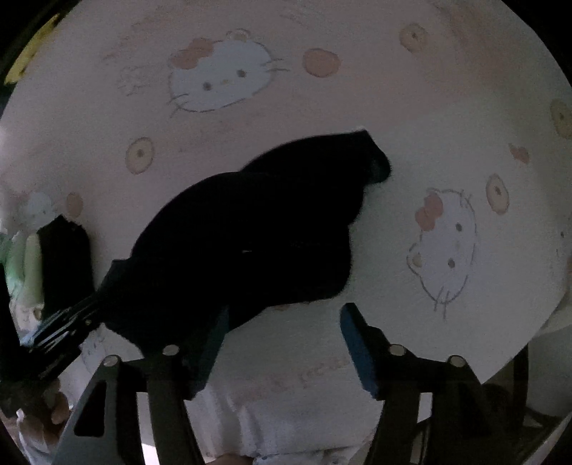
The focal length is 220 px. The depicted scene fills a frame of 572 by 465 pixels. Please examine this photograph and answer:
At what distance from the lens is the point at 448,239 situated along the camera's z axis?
189 millimetres

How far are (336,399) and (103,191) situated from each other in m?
0.465

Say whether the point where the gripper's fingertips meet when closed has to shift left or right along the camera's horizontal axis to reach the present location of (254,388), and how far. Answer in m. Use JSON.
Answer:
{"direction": "left", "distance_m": 0.034}

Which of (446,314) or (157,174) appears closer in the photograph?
(446,314)

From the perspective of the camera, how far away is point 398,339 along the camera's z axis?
18.2 cm

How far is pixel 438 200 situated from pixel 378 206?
0.076 m

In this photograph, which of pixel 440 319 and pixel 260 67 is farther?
pixel 260 67

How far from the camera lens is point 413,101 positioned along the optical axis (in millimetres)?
228

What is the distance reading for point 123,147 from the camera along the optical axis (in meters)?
0.263

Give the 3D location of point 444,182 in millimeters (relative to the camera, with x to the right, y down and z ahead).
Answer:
(189, -75, 202)

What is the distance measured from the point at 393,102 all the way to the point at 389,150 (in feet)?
0.302

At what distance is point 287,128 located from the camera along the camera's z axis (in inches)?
10.46

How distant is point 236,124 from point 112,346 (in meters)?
0.420

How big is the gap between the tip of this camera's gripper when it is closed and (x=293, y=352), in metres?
0.102

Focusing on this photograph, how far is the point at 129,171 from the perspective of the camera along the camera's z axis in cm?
28.1

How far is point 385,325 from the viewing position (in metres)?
0.188

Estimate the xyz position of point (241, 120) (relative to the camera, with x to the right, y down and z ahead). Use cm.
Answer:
(-6.4, -18.5, 28.1)

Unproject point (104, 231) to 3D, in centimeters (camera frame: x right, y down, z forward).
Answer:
(-32.2, -2.7, 29.5)

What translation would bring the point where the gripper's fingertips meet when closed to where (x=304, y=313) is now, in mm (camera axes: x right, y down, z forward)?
(19, 29, 81)

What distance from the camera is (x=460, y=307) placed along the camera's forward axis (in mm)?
170

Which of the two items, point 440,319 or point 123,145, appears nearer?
point 440,319

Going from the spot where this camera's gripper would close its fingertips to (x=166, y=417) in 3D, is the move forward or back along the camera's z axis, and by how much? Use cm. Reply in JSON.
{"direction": "back", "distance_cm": 9.0}

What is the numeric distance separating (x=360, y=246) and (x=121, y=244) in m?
0.346

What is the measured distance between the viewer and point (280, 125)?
0.270 metres

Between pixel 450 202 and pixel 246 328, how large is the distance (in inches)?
10.59
